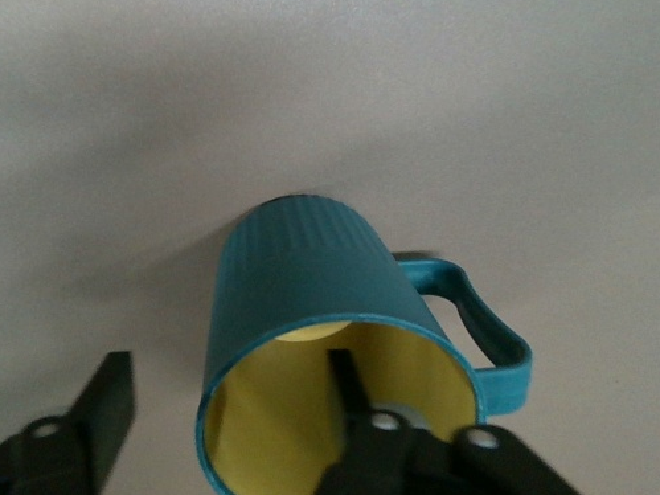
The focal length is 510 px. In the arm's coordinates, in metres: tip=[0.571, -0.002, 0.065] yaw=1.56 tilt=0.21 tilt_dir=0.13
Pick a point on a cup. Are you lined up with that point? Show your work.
Cup: pixel (302, 262)
Going straight down, the gripper lands at: (234, 273)
Gap right in the image ≈ 0.024 m
Gap up in the image ≈ 0.031 m
Image right, in the arm's axes = (cos(yaw), sin(yaw)) = (cos(1.56), sin(1.56)) = (0.011, 1.000)
Image up, in the arm's axes = (-sin(yaw), cos(yaw)) = (-1.000, 0.011)
Move = gap right * image right + gap up * image up = 0.024 * (0.011, 1.000) + 0.031 * (-1.000, 0.011) = (-0.031, 0.024) m
New position = tip + move = (0.571, -0.002) + (-0.031, 0.024) = (0.540, 0.022) m
Length of the move = sqrt((-0.031)^2 + 0.024^2) = 0.039 m
Lined up (within 0.02 m)? 0.039 >= 0.02, so no
